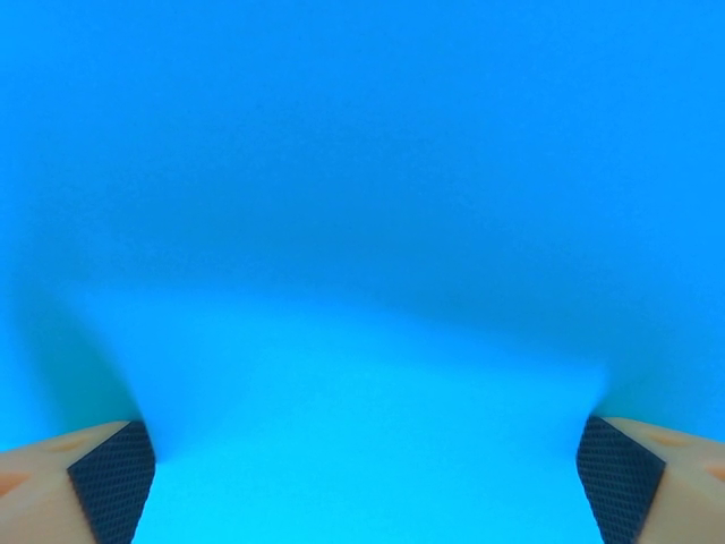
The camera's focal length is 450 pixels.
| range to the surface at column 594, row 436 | 3.4 in |
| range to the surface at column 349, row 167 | 2.6 in |
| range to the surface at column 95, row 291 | 3.0 in |
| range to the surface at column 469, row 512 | 4.0 in |
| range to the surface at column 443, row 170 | 2.6 in |
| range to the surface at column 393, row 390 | 3.4 in |
